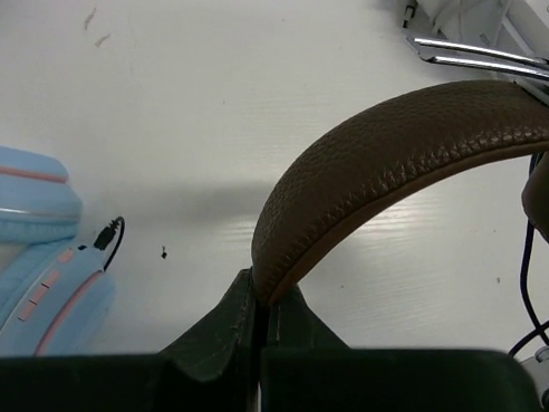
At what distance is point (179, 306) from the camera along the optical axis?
0.324 meters

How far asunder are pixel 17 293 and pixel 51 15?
0.202 metres

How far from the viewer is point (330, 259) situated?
0.348m

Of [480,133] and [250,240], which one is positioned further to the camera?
[250,240]

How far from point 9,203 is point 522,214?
0.394 meters

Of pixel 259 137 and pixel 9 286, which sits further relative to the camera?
pixel 259 137

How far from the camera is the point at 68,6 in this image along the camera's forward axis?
1.061ft

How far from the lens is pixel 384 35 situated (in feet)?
1.210

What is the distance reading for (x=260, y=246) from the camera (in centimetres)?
11.1

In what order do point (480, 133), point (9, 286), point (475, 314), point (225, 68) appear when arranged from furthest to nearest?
point (475, 314) → point (225, 68) → point (9, 286) → point (480, 133)

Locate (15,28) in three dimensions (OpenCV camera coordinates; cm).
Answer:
(-18.2, -12.4, 31.6)

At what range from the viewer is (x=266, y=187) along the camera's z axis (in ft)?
1.123

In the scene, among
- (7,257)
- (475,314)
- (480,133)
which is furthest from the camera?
(475,314)

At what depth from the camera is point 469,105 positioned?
0.093 metres

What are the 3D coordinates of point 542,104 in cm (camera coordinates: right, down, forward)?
(5.9, -2.2, 9.5)

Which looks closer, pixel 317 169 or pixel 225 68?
pixel 317 169

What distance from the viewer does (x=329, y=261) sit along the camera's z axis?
34.8 cm

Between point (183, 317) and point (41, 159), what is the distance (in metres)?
0.145

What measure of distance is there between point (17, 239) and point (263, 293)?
19.4cm

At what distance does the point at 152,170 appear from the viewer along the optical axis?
327 mm

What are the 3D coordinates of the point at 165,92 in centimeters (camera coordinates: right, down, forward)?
(-8.1, -8.5, 33.2)

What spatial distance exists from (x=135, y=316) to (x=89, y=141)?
131mm

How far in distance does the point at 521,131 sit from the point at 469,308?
1.050 feet
